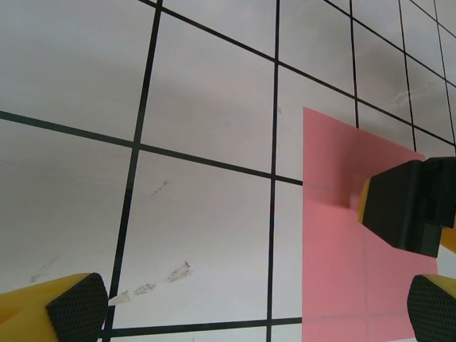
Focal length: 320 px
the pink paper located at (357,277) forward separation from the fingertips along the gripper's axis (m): 0.13
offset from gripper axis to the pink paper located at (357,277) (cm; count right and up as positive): 9, -12
